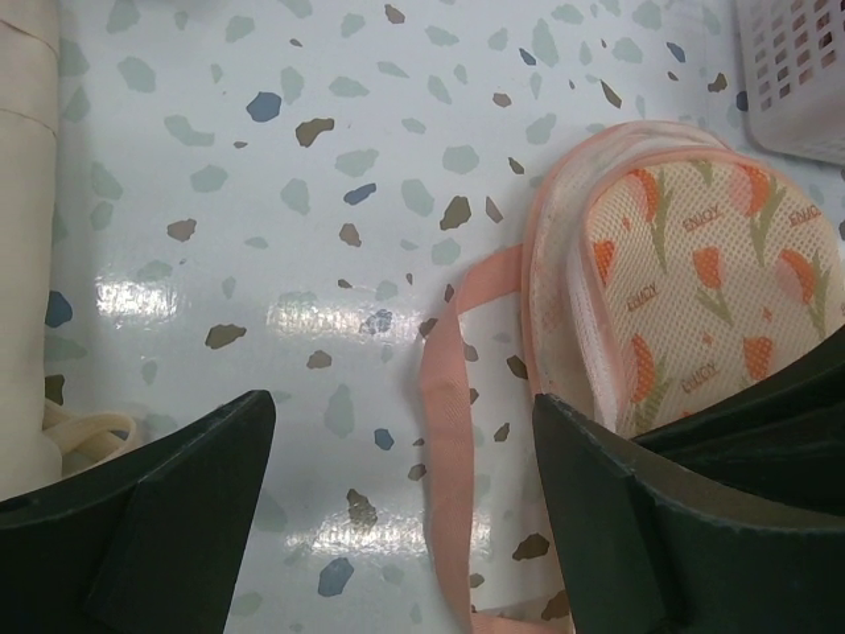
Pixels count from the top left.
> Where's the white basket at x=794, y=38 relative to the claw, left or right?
right
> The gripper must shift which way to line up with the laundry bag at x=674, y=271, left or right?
right
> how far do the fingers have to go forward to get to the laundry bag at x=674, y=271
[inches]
4
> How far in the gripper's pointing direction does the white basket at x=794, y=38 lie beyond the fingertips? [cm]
22
